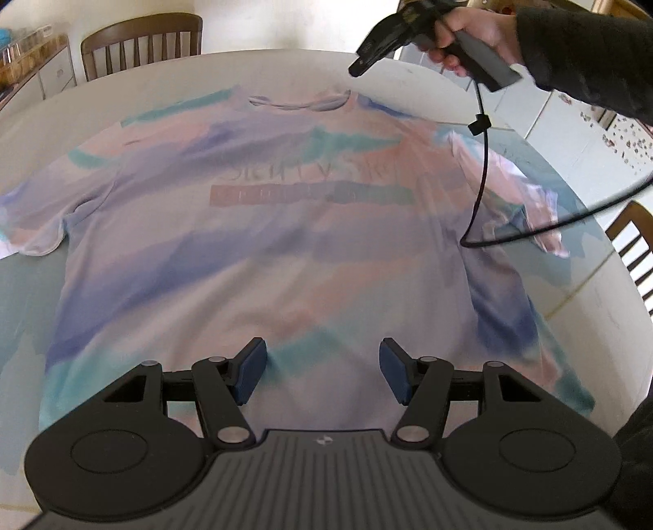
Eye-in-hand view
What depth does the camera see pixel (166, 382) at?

83mm

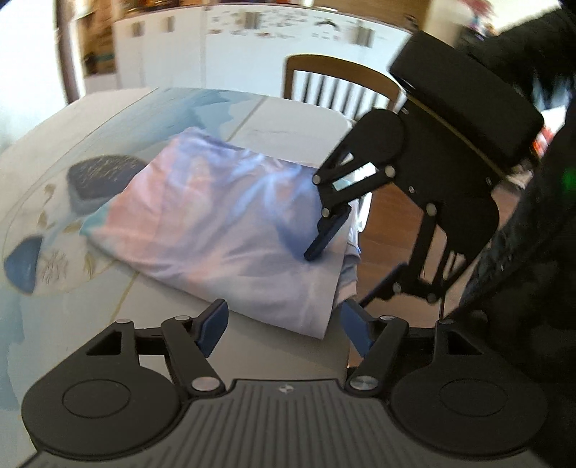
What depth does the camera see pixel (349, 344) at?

193mm

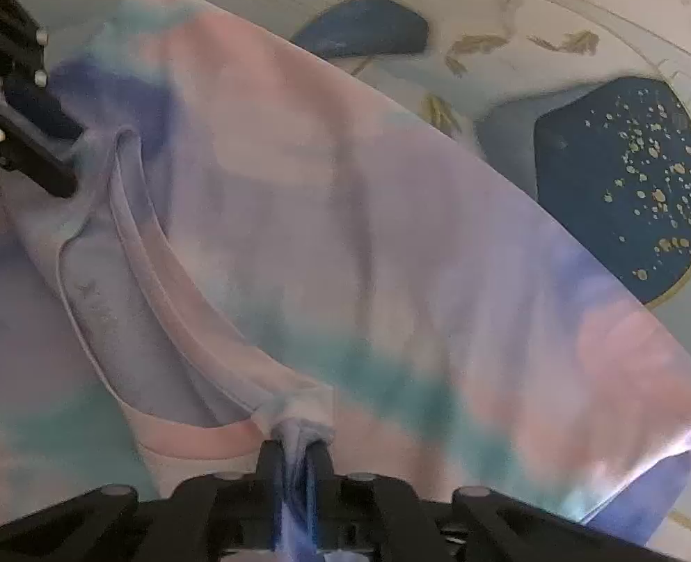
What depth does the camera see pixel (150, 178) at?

227mm

